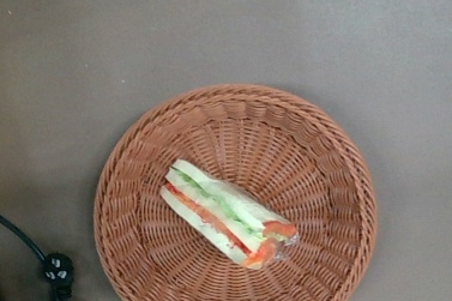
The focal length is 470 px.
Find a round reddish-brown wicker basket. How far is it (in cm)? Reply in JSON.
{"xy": [254, 136], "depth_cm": 49.8}
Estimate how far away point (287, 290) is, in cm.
54.2
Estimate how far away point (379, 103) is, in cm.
49.4
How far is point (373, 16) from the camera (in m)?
0.47
